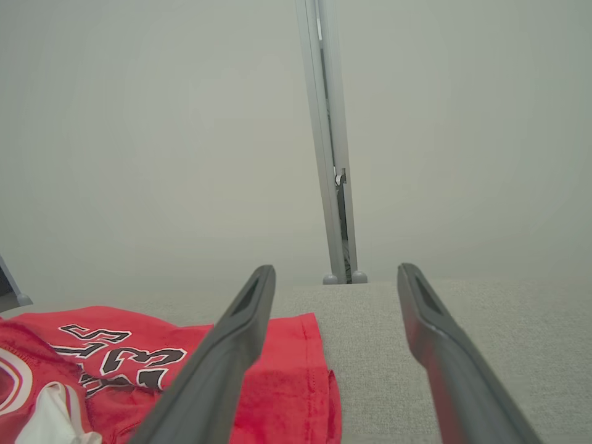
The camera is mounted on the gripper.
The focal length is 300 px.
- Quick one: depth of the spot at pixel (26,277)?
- 0.945 meters
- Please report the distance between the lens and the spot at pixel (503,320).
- 0.308 meters
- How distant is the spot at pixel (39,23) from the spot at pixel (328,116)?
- 0.640 meters
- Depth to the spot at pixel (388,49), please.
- 0.598 meters
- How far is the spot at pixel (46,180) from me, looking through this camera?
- 0.829 meters
